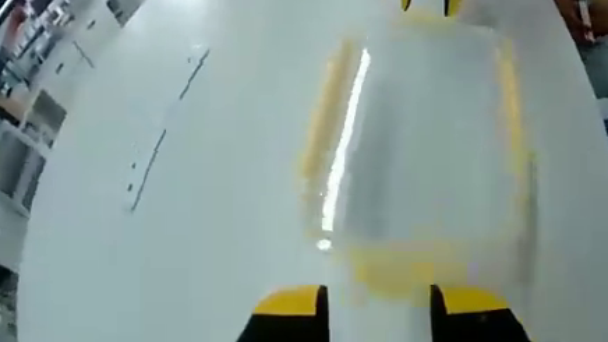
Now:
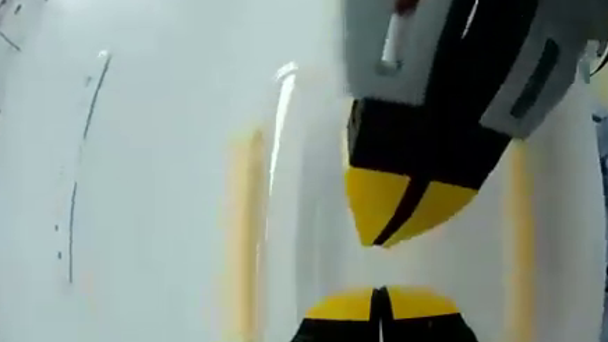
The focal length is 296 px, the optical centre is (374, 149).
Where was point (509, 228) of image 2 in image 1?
[522, 147]
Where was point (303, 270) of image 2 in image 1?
[359, 169]
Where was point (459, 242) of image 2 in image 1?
[481, 153]
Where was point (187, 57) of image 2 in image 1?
[282, 45]
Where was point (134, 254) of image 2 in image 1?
[212, 171]
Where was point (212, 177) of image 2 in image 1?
[297, 113]
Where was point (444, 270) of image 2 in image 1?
[470, 172]
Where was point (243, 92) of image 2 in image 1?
[326, 64]
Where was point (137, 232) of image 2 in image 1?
[221, 154]
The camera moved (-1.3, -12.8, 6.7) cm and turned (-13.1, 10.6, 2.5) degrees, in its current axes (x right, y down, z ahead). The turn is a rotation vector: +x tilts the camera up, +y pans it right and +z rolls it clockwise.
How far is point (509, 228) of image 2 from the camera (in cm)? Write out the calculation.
In image 1: (522, 147)
Lens distortion: too large to triangulate
Depth by eye ≈ 20.4 cm
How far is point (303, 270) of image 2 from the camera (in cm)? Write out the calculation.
In image 1: (359, 169)
Lens distortion: too large to triangulate
Depth by eye ≈ 19.5 cm
